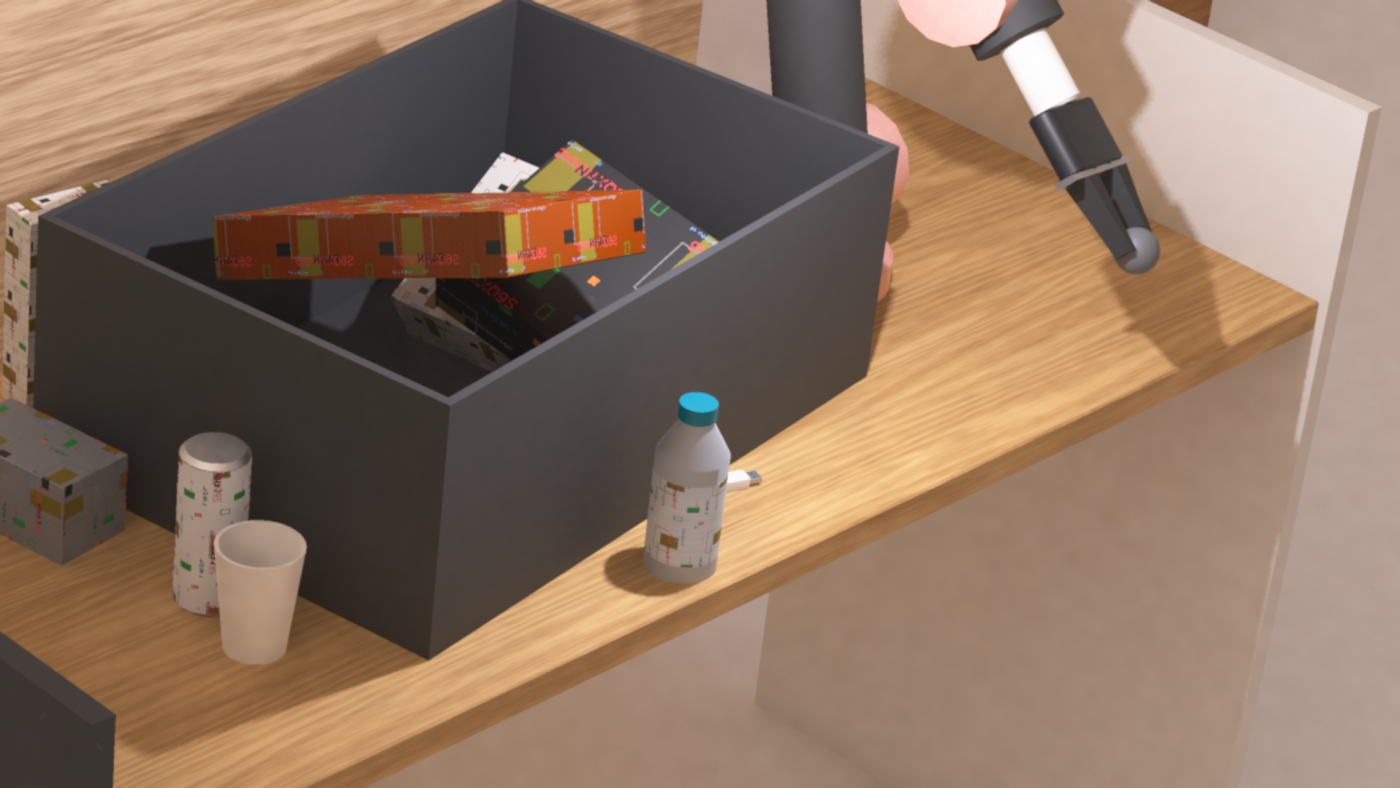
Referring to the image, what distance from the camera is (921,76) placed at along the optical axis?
12.761 ft

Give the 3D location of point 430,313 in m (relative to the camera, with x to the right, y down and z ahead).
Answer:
(-0.224, -0.067, 3.334)

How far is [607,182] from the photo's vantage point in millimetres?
3302

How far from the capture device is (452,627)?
2990mm

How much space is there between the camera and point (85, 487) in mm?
3024

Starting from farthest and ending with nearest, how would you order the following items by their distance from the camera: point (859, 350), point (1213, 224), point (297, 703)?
point (1213, 224), point (859, 350), point (297, 703)

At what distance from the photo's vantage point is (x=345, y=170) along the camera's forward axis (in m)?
3.361

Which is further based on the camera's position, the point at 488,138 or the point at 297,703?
the point at 488,138

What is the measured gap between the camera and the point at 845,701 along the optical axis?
4237 millimetres

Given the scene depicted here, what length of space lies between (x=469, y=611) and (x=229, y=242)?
0.372m

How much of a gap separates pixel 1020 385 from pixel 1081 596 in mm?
561

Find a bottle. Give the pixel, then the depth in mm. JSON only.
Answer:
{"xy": [687, 495], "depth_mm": 3067}

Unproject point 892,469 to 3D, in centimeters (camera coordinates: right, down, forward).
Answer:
(15.8, 6.2, 329.1)

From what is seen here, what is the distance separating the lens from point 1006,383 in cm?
343.7

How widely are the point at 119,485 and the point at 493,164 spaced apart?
1.686ft

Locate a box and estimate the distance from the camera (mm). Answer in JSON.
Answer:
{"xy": [57, 485], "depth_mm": 3006}

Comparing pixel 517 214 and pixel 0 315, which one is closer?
pixel 517 214

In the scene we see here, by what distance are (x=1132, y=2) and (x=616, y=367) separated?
33.51 inches

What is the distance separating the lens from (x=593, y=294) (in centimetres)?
323.4
